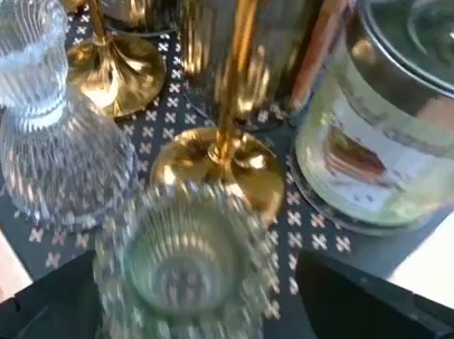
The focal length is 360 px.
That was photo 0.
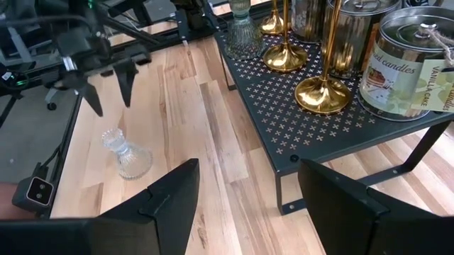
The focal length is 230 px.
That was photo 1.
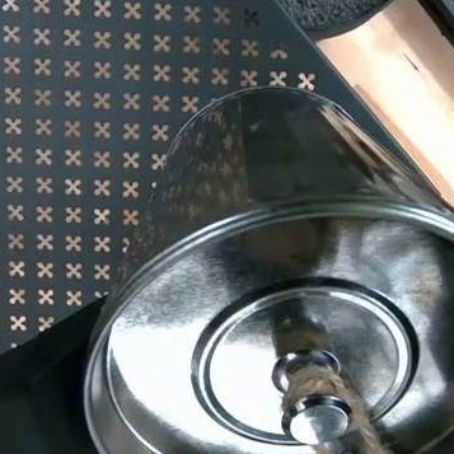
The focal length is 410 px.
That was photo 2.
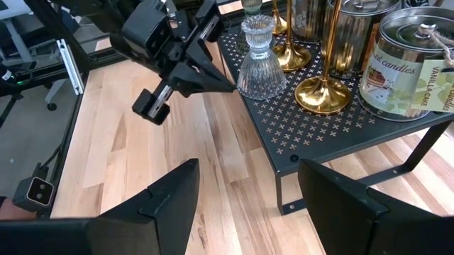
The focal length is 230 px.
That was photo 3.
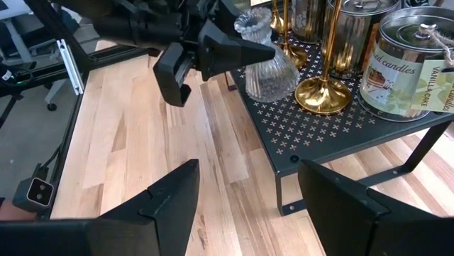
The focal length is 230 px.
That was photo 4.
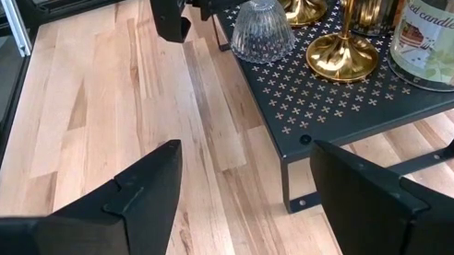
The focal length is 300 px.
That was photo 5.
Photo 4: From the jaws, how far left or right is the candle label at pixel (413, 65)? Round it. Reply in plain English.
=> It comes to 15 cm right.
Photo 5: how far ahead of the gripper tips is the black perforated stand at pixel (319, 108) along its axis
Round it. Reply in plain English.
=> Roughly 15 cm.
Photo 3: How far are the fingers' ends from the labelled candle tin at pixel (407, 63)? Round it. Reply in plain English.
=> 19 cm, roughly.
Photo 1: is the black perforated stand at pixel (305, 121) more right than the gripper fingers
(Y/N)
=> Y
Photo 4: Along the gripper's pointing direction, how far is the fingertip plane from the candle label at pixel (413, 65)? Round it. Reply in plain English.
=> I'd say 11 cm.
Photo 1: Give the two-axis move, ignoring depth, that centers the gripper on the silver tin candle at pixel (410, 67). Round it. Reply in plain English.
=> 15 cm right and 4 cm up to line up with the silver tin candle at pixel (410, 67).
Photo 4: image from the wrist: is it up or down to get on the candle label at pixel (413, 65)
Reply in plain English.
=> Go up.
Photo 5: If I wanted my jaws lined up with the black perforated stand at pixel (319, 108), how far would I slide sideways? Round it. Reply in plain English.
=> Something like 7 cm right.
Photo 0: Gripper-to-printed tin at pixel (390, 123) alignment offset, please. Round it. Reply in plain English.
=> Translate 6 cm right and 4 cm up.
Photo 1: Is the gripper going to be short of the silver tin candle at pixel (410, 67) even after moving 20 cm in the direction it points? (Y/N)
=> N
